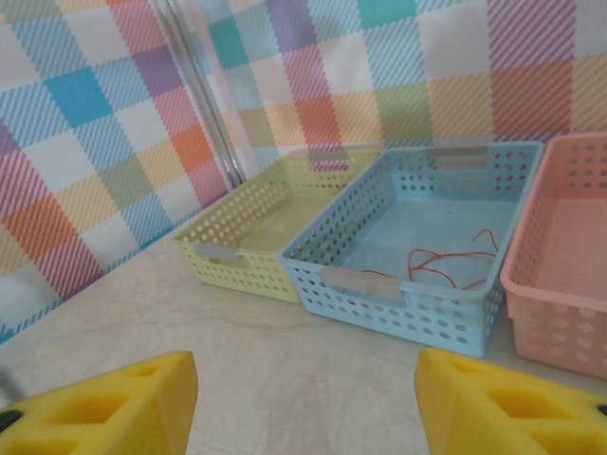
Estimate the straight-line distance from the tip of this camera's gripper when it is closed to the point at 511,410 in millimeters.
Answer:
45

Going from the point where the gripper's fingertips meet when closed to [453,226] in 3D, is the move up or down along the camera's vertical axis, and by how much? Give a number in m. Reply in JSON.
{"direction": "up", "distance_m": 0.039}

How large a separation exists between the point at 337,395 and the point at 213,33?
0.717m

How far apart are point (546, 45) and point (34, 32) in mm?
762

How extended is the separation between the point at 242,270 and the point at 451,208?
0.304 metres

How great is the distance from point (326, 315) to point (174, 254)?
0.372 metres

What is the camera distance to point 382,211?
56.2 cm

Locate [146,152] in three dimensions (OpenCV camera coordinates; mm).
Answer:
(-322, -162, 783)

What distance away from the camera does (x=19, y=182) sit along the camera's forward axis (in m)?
0.626

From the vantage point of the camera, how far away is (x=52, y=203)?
0.666 m

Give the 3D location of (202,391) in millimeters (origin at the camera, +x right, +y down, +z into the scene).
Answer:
(-98, 165, 378)

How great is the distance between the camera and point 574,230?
41.1cm

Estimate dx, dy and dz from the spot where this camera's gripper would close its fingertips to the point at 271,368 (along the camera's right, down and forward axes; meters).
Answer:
(-0.029, 0.106, 0.284)

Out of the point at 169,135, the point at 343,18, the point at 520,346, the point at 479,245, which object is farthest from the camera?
the point at 169,135

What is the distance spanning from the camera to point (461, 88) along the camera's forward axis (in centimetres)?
51.2

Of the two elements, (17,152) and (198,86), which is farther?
(198,86)

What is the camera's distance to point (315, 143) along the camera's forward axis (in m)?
0.737

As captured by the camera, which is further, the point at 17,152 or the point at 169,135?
the point at 169,135

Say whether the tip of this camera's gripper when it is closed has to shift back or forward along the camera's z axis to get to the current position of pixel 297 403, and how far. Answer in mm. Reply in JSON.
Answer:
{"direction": "forward", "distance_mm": 240}

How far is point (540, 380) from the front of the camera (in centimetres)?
7.1

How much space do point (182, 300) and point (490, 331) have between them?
0.398 meters

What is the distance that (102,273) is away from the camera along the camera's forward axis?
74.7cm

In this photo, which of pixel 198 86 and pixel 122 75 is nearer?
pixel 122 75

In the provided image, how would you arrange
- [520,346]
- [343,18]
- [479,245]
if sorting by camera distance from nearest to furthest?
[520,346] → [479,245] → [343,18]

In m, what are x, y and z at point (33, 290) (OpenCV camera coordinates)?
(-0.475, 0.111, 0.661)

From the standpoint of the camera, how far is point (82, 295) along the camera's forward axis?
646 mm

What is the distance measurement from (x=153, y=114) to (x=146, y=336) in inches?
19.54
